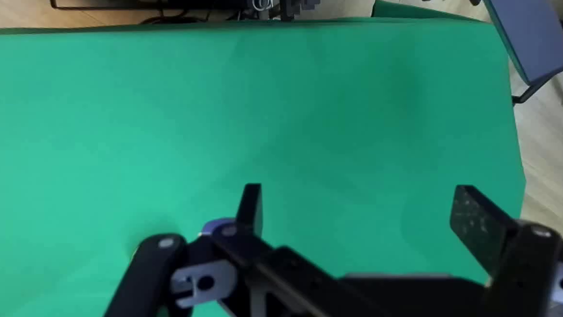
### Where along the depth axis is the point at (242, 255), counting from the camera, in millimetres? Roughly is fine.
roughly 102 mm

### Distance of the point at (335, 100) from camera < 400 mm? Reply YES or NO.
NO

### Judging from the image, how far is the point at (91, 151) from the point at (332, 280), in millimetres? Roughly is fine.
roughly 527 mm

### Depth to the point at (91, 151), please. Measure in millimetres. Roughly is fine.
roughly 526 mm

